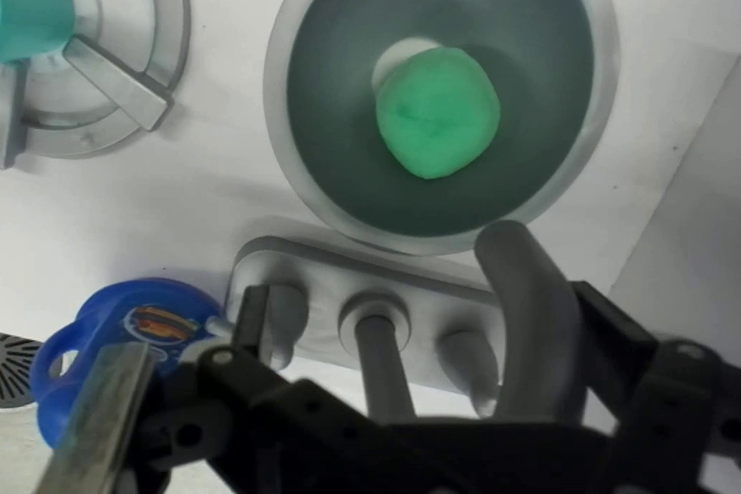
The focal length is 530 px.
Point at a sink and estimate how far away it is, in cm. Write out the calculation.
Position in the image: (275, 106)
Opposite edges: (267, 123), (606, 123)
Span in the image = 606 − 267 = 339 px
Physical span ≈ 16.1 cm
Distance = focal length × physical span / span in the image = 530 × 16.1 / 339 = 25.2 cm
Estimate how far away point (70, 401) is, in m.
0.194
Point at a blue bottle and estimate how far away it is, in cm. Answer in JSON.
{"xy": [100, 323], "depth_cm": 23.6}
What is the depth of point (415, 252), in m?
0.274
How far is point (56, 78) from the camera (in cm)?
24.2
